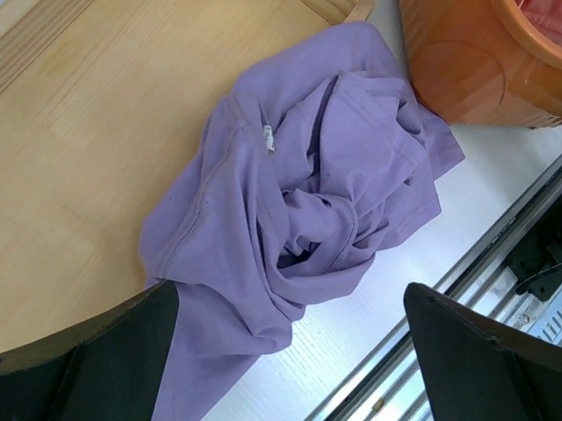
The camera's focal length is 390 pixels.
1. how far till the fingertips are even with the t-shirt seen at (297,219)
(in cm)
about 11.8 centimetres
